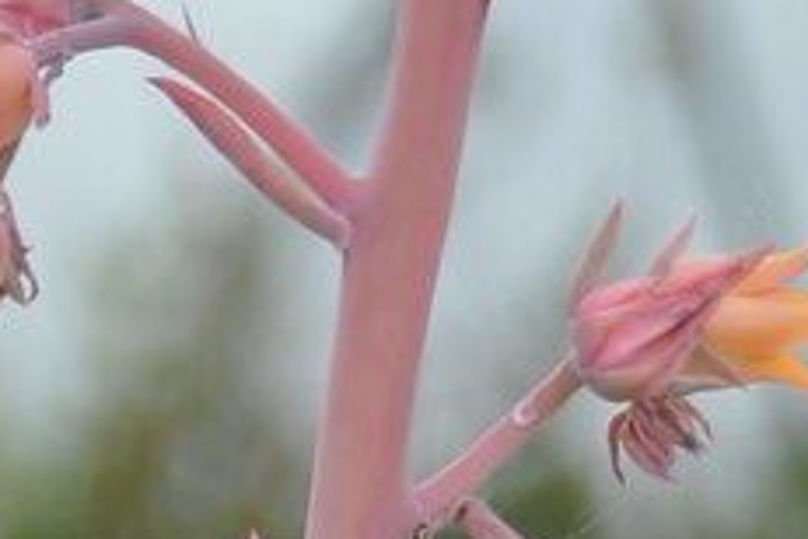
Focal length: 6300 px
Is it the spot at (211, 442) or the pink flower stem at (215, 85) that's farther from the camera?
spot at (211, 442)
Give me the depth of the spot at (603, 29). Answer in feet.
7.5
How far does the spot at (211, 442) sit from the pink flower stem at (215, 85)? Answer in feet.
4.5
